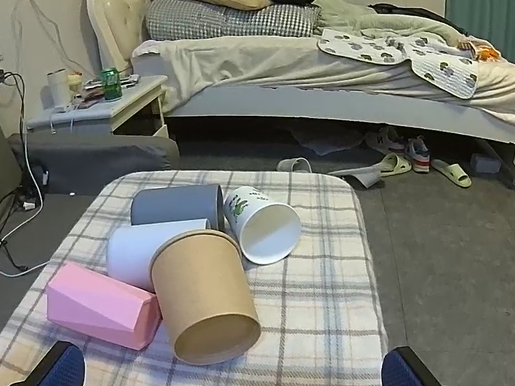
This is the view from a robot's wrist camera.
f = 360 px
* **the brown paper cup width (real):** 73 millimetres
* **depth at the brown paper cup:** 283 millimetres
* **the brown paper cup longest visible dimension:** 114 millimetres
